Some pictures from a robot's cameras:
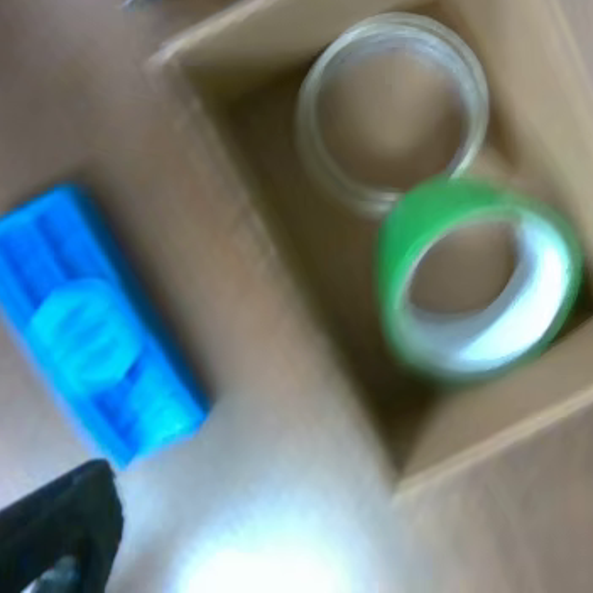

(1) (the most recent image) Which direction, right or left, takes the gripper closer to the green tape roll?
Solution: Right.
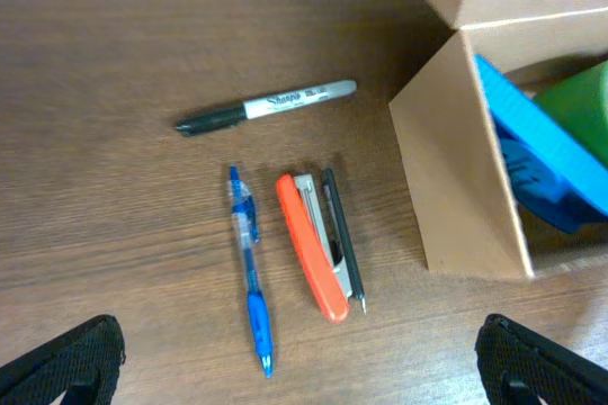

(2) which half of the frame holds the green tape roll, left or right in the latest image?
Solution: Right.
